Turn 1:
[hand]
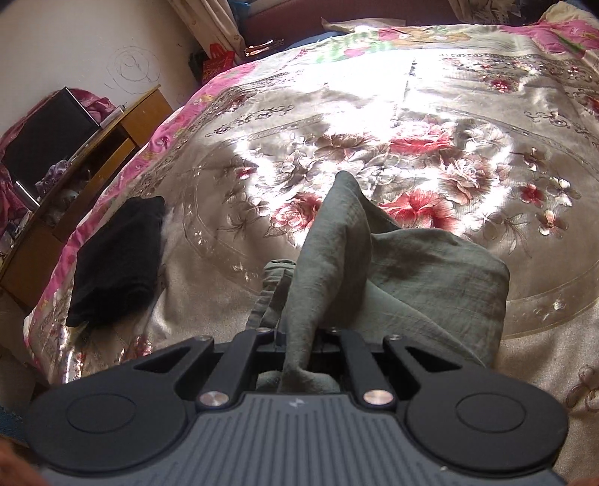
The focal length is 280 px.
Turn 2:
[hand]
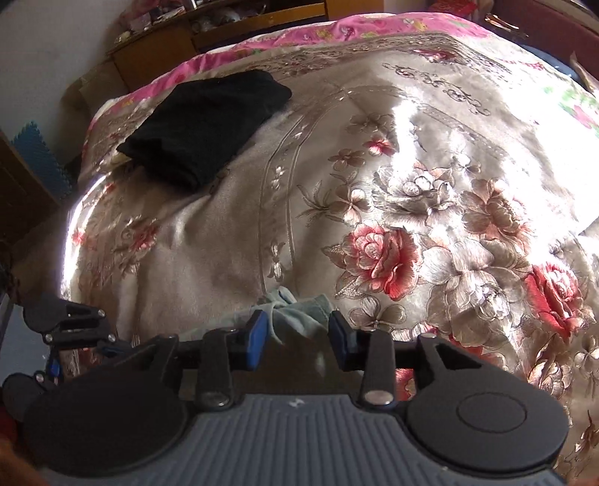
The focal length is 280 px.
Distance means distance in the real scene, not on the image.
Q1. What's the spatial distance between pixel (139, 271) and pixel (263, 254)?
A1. 147 mm

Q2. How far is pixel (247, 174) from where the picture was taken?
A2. 326 mm

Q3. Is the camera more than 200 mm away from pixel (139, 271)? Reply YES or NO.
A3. YES

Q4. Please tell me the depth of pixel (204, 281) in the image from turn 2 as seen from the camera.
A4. 266 mm

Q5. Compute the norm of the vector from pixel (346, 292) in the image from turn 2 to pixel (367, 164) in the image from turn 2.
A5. 153 mm

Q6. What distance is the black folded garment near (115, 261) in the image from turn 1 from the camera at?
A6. 398 mm

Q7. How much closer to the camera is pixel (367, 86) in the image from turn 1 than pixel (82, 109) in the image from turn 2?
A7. 659 mm

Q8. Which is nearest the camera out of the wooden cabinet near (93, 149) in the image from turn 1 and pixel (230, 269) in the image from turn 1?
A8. Pixel (230, 269) in the image from turn 1

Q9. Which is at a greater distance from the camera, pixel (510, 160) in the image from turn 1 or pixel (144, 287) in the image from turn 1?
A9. Pixel (144, 287) in the image from turn 1

